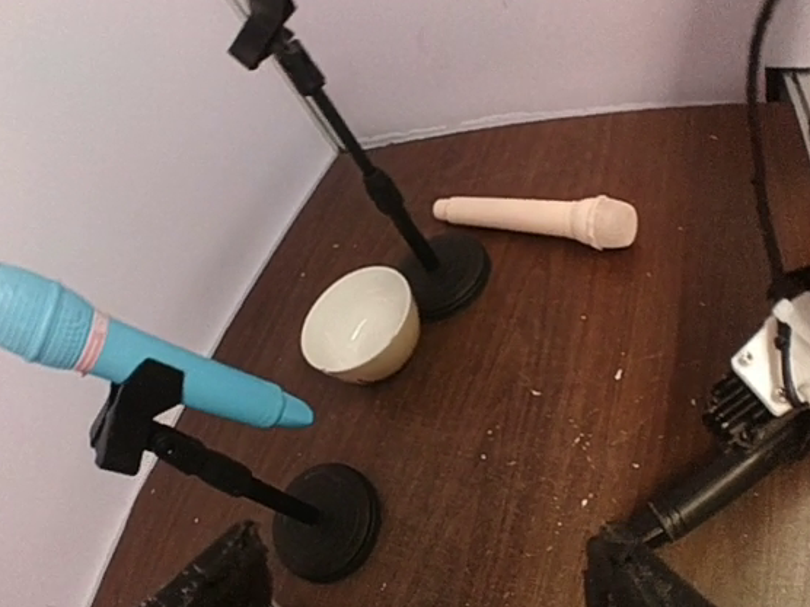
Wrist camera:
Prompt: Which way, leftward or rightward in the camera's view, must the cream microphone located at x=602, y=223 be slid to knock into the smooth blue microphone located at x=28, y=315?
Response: leftward

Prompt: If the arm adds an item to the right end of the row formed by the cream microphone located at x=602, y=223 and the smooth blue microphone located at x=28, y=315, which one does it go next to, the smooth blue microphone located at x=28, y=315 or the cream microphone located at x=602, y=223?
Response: the cream microphone

